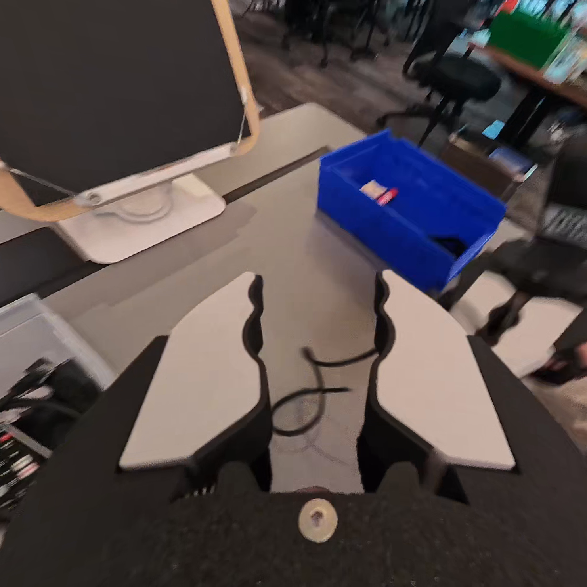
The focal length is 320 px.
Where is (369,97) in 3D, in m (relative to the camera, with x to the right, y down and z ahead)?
(0.626, -1.556, 2.512)

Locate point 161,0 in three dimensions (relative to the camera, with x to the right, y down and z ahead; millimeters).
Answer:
(-145, -330, 382)

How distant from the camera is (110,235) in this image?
51.2cm

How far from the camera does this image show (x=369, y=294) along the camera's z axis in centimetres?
51.3

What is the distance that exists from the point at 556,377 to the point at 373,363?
0.241 metres

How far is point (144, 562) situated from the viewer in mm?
46

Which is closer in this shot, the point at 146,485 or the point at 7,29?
the point at 146,485

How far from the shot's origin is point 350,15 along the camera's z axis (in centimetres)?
321.0

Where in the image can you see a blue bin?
(395,214)

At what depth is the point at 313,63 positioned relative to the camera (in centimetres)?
273.0

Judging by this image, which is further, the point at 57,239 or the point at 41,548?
the point at 57,239

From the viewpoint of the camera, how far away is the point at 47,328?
0.361m

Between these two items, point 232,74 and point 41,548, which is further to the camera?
point 232,74

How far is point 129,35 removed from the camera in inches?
14.50

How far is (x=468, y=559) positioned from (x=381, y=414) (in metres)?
0.028

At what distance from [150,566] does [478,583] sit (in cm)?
4.5

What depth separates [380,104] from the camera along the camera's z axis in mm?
2472

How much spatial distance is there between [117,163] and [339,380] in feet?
1.220
